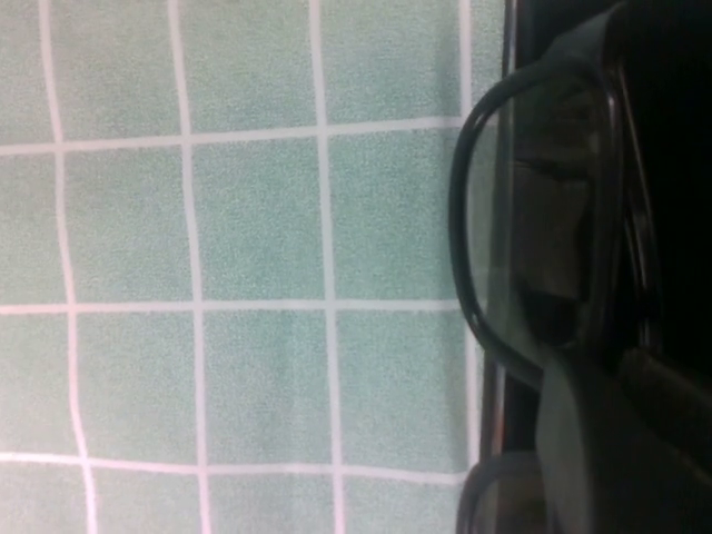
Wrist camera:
### depth from camera for point (177, 356)
Give it in meters. Reply in plain English.
The camera is 0.204 metres from point (177, 356).

### At what distance from the camera does point (373, 329) appear (meters)? Reply in plain English.
Maybe 0.193 metres.

### 0.4 metres — is point (225, 57) closer than that to the camera? Reply YES or NO.
YES

### Could you work out the distance between point (373, 329) and point (257, 289) (meters)? Reply in plain English.
Somewhere around 0.036 metres.

